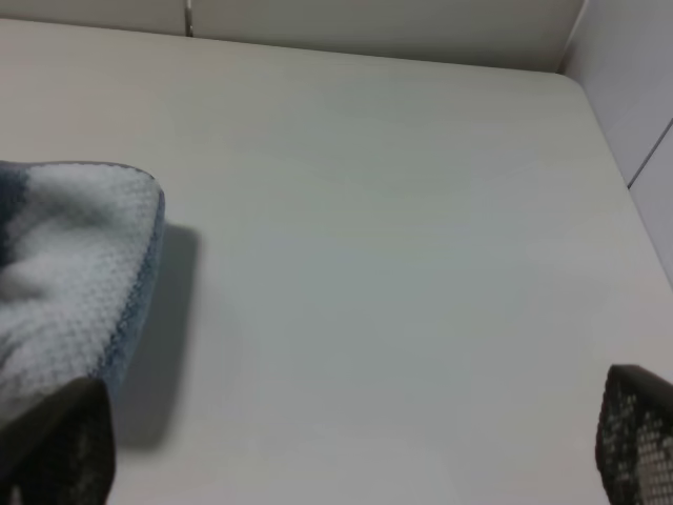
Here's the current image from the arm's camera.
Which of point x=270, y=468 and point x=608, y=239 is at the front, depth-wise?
point x=270, y=468
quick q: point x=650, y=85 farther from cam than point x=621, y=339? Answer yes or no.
yes
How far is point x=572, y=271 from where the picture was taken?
20.1 inches
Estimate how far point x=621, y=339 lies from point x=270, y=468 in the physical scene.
10.7 inches
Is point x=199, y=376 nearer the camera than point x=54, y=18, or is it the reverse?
point x=199, y=376
